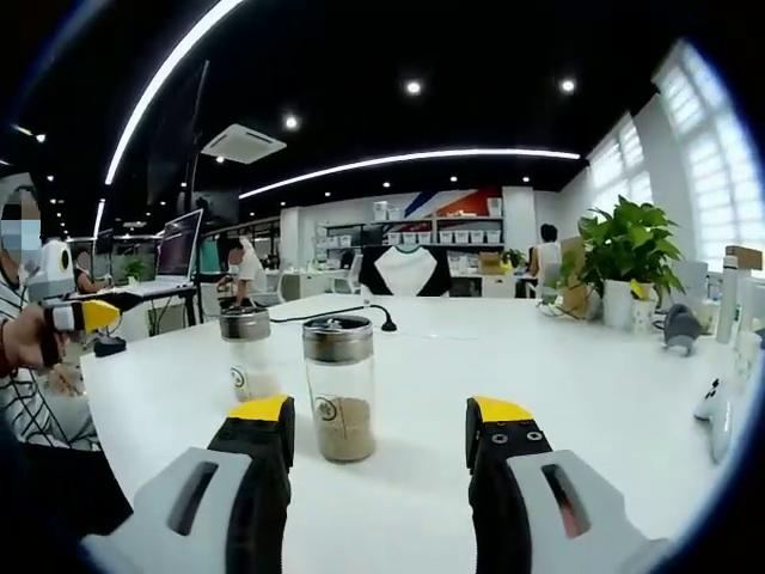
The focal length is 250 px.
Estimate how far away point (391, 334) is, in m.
0.572
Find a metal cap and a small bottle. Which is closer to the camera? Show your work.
Metal cap: pixel (338, 340), depth ≈ 16.4 cm
Small bottle: pixel (245, 325), depth ≈ 20.8 cm
Comparison: 16.4 < 20.8
Closer: metal cap
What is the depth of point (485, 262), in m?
2.731
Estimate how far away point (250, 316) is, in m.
0.211
